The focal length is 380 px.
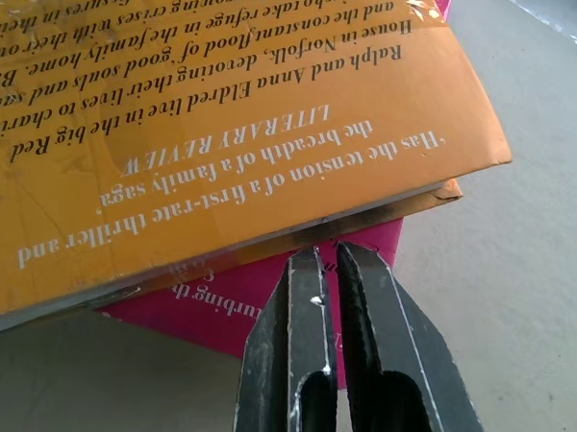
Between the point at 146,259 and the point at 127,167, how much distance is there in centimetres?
2.4

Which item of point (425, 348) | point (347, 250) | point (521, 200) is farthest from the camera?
point (521, 200)

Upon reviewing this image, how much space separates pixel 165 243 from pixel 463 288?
10.2 cm

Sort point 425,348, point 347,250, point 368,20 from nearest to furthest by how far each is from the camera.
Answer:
point 425,348 → point 347,250 → point 368,20

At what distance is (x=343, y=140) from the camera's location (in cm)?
9.6

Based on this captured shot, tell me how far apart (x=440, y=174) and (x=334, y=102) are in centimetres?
3.3

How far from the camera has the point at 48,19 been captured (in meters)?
0.109

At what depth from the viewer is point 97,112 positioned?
0.099m

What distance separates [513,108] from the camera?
0.163 m

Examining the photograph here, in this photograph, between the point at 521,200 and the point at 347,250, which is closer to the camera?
the point at 347,250

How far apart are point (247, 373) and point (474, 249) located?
109mm

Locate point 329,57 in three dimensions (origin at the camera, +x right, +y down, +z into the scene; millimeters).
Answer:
(11, -44, 105)

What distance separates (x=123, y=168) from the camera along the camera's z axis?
3.66 inches

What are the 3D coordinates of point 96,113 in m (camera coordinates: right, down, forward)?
(-0.050, -0.027, 0.099)

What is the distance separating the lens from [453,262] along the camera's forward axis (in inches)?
5.36

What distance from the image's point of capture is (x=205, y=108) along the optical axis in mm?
98

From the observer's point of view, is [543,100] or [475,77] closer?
[475,77]

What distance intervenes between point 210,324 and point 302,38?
0.278 feet

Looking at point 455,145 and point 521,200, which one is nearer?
point 455,145

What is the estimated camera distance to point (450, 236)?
13.9 cm

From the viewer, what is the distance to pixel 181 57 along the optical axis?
10.6cm

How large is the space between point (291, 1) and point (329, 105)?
3.8cm

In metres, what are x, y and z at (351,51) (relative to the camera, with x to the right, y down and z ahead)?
(0.018, -0.046, 0.106)
